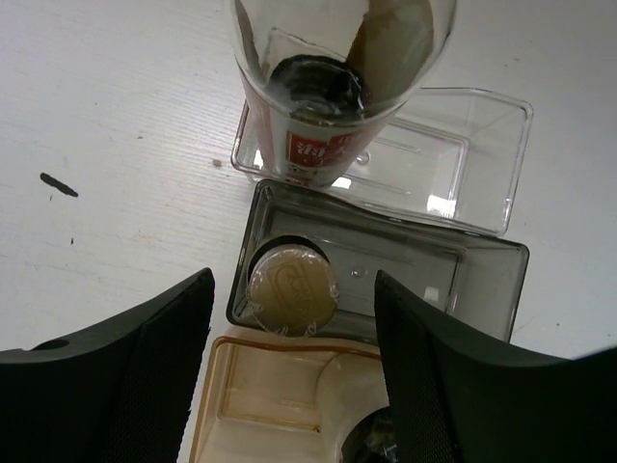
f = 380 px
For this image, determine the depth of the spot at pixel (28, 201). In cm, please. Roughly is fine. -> Around 25 centimeters
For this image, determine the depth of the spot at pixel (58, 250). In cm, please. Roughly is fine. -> Around 26 centimeters
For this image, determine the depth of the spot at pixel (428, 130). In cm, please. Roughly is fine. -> Around 28 centimeters
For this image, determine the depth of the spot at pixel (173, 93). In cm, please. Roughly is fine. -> Around 26 centimeters
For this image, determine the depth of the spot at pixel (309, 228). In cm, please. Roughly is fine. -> Around 27 centimeters
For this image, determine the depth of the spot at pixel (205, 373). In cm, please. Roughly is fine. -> Around 26 centimeters
